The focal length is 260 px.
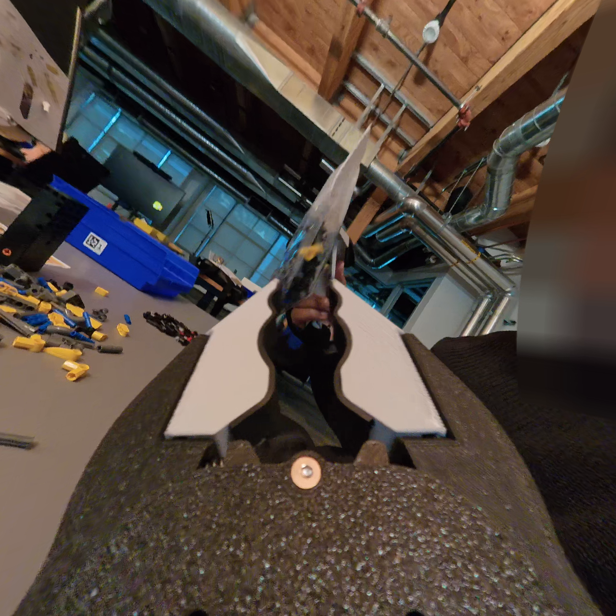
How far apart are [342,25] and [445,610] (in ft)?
10.461

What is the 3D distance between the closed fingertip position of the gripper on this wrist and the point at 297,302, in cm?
1.3

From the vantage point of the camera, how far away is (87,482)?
54 millimetres

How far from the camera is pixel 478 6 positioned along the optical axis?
1861 mm

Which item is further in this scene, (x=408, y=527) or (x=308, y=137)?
(x=308, y=137)

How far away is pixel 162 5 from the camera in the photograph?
7.954 feet

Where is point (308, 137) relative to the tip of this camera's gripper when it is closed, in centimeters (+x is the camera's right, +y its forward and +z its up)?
(0.2, 269.6, 186.5)

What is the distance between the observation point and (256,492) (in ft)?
0.160

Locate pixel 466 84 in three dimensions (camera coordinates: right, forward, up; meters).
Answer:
(1.412, 2.310, 1.994)

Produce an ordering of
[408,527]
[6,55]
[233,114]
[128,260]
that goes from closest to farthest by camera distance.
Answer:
1. [408,527]
2. [6,55]
3. [128,260]
4. [233,114]

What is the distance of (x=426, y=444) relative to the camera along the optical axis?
0.201 ft

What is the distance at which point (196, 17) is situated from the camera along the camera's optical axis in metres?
2.347

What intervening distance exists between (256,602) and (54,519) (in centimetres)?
14.1

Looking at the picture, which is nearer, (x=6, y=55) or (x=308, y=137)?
(x=6, y=55)

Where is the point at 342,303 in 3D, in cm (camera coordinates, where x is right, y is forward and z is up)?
(1.5, 11.2, 0.2)

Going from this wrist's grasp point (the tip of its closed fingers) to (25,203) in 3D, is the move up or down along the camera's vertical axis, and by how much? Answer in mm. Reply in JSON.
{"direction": "up", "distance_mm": 235}

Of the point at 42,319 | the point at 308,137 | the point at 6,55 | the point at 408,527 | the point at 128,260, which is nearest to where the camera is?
the point at 408,527

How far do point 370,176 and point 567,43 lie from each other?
1574 millimetres

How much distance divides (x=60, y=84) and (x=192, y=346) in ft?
2.135

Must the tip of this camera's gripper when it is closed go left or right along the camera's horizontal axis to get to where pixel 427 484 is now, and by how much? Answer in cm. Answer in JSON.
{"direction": "right", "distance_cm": 2.3}

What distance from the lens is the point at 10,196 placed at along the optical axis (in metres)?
0.589

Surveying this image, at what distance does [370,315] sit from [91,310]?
37.2cm

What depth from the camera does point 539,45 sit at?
5.175 feet

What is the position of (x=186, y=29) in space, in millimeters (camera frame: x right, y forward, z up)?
(-1185, 2528, 2719)

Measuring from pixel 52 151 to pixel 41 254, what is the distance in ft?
6.511

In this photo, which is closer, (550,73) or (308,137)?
(550,73)

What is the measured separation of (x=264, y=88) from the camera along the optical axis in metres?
2.613
